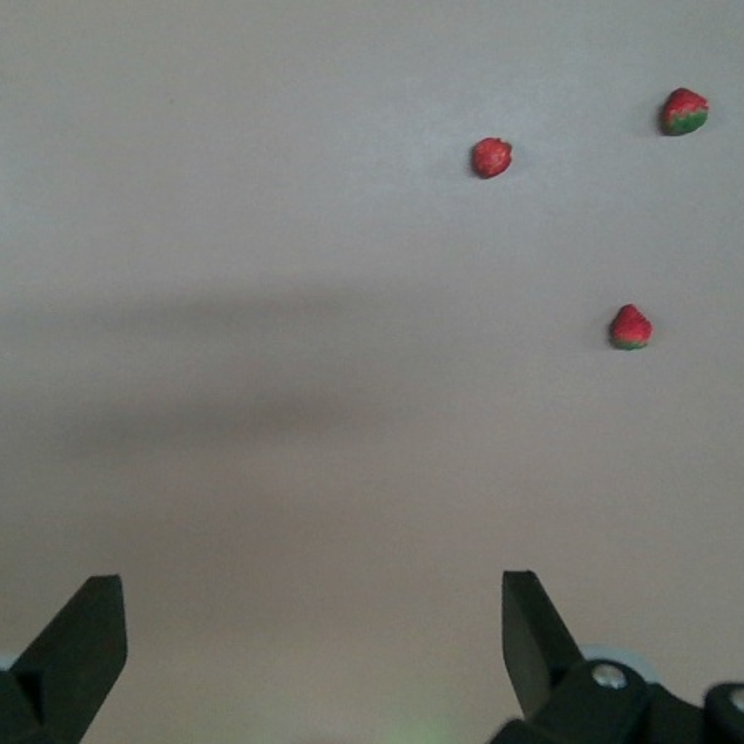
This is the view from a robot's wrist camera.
> If I wanted my jaws lined up with the dark-red strawberry seen at [490, 158], how far would I slide sideways (inches)? Answer in JSON. Count left as positive.
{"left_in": -4.9}
> What forward advance puts the fingertips level with the dark-red strawberry seen at [490, 158] (inches)? Answer in JSON.
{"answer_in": 15.0}
